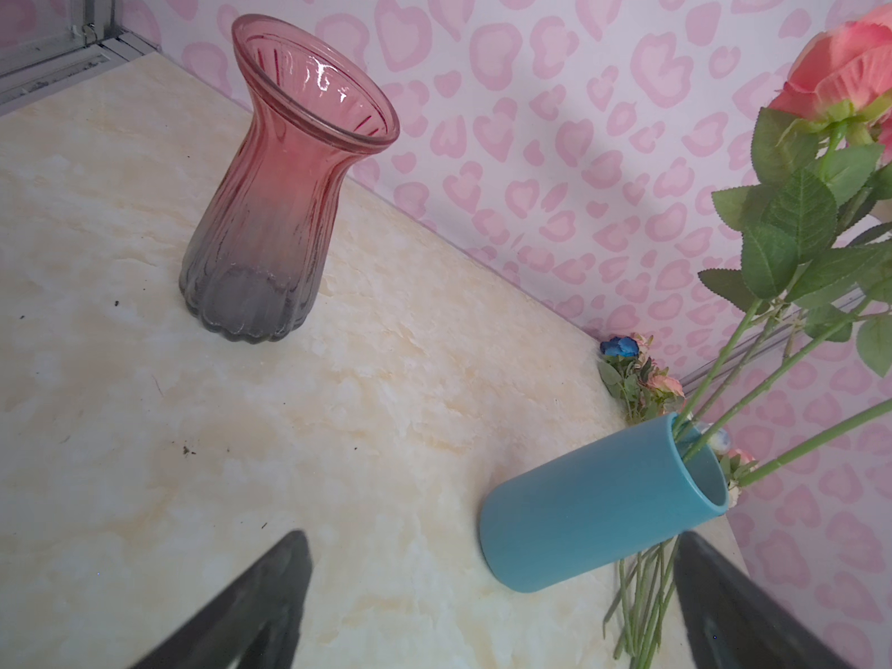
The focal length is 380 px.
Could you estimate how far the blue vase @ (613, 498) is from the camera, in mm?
The blue vase @ (613, 498) sits about 286 mm away.

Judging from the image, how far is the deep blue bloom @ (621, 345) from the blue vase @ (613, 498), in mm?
About 510 mm, straight-line.

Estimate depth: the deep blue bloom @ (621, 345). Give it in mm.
About 756 mm from the camera.

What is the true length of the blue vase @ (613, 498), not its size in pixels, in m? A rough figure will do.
0.22 m end to end.

